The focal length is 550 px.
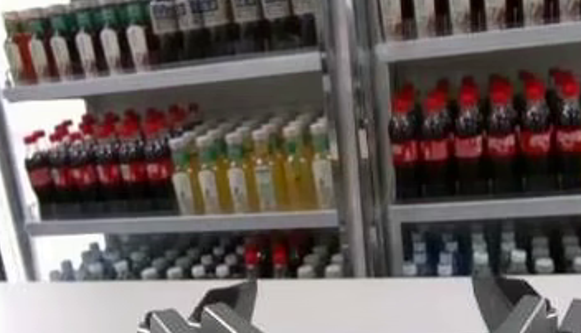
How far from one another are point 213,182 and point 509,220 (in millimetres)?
735

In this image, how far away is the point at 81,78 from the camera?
4.737ft

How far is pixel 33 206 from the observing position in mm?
1585

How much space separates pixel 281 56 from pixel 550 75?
0.648 meters

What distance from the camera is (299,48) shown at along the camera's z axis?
4.165 feet

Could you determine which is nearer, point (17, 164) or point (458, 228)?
point (458, 228)

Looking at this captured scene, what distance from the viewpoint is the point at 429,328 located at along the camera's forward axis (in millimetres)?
564

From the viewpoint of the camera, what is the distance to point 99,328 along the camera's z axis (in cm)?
69.5

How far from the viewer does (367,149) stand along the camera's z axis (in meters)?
1.146

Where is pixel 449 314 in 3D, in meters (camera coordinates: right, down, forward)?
(0.176, 0.163, 0.587)

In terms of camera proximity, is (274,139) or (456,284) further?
(274,139)

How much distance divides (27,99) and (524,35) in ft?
4.033

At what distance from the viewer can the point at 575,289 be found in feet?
1.939

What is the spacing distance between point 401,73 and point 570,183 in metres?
0.511

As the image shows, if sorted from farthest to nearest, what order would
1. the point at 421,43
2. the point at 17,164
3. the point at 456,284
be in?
the point at 17,164
the point at 421,43
the point at 456,284

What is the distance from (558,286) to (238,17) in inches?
36.92

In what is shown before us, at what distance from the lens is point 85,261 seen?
164.7cm

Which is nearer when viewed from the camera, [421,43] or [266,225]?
[421,43]

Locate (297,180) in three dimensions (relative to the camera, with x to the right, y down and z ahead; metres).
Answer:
(0.021, 0.033, 1.287)

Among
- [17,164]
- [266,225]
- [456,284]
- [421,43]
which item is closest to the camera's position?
[456,284]

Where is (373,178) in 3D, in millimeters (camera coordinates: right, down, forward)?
(186, 27, 1194)

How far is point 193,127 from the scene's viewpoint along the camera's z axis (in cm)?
150.2

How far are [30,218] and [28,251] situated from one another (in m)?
0.930
